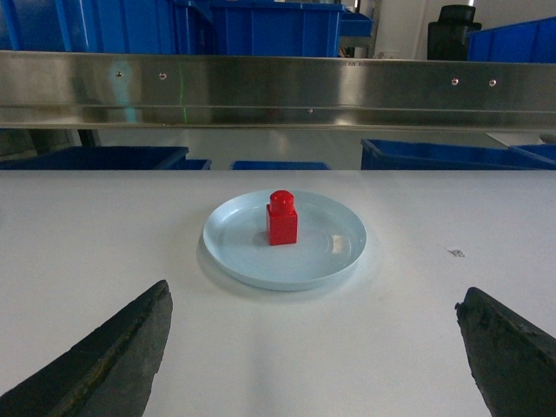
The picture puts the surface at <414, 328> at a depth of 31.0 cm.
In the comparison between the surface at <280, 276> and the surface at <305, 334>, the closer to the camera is the surface at <305, 334>.
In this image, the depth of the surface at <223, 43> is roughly 91.2 cm.
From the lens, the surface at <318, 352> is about 28.7 cm away.
